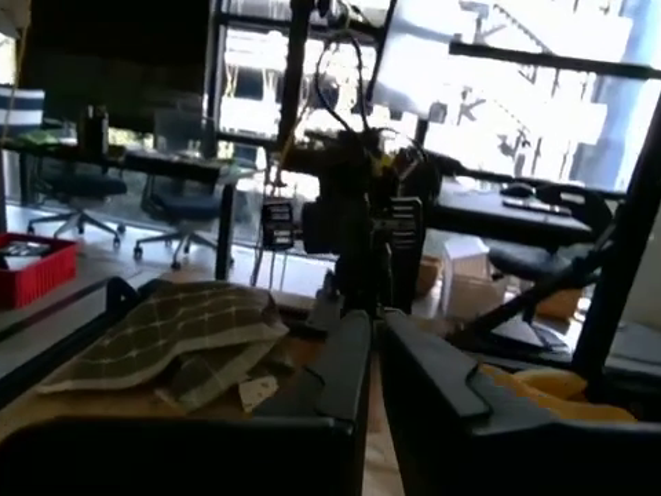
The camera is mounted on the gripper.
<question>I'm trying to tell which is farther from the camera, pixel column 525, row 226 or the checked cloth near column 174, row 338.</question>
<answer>pixel column 525, row 226</answer>
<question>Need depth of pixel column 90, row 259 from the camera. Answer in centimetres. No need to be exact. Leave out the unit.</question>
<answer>299</answer>
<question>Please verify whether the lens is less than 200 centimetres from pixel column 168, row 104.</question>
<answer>No.</answer>
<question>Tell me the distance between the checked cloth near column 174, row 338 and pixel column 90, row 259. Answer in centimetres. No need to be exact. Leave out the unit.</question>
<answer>284</answer>
